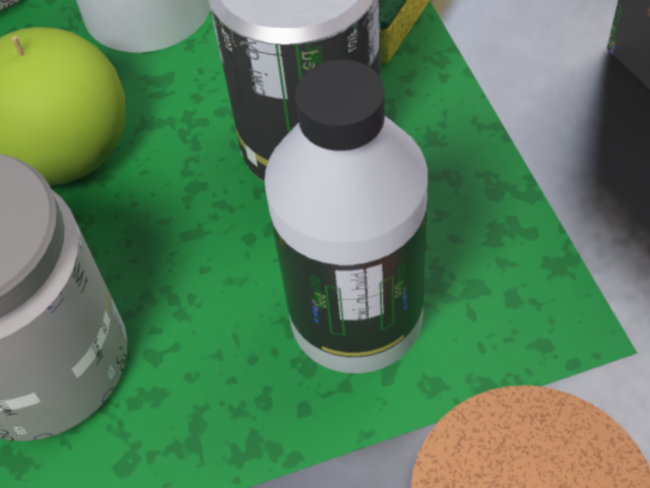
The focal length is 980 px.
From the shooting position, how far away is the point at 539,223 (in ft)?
1.55

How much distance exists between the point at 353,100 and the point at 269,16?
0.320 ft

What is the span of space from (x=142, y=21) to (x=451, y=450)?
28.9 centimetres

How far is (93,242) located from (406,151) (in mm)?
196

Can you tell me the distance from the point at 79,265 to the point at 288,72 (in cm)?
12.0

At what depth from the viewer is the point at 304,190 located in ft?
1.14

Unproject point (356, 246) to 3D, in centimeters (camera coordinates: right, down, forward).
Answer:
(1.2, 0.1, 35.2)

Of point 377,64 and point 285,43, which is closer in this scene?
point 285,43

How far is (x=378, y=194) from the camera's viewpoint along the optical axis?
344mm

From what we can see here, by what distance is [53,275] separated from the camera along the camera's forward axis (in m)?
0.36

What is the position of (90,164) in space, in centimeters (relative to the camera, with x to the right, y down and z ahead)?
(-11.4, -3.9, 48.0)

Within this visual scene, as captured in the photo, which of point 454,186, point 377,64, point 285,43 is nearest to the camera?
point 285,43

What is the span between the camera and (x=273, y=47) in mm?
405

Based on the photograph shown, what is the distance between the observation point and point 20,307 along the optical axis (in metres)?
0.35

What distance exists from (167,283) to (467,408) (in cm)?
15.4

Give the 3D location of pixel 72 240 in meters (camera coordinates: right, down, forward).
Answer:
(-0.096, -0.001, 0.374)

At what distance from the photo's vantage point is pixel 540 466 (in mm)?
400

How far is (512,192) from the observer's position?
48.4cm

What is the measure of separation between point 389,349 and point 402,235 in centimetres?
8.0

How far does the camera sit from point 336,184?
0.34m

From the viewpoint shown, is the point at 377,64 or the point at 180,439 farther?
the point at 377,64

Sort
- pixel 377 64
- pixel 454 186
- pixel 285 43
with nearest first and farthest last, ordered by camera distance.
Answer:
pixel 285 43, pixel 377 64, pixel 454 186

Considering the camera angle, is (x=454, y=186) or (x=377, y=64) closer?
(x=377, y=64)
